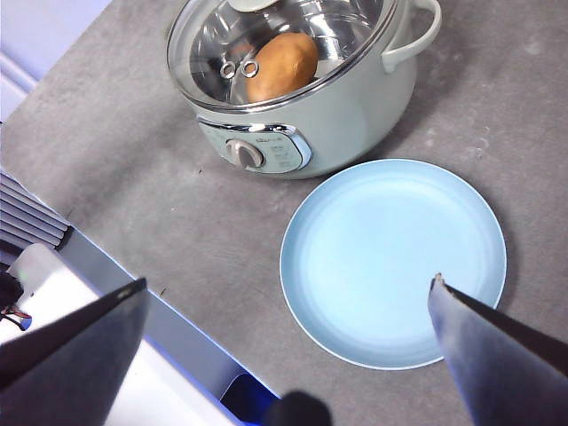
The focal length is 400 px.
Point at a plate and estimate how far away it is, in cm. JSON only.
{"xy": [387, 224], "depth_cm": 39.6}
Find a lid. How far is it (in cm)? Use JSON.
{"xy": [214, 40], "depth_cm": 45.9}
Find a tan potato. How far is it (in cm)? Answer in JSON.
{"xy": [287, 59], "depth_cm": 40.3}
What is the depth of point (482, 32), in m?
0.462
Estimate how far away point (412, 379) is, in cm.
33.4
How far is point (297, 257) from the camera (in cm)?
40.8
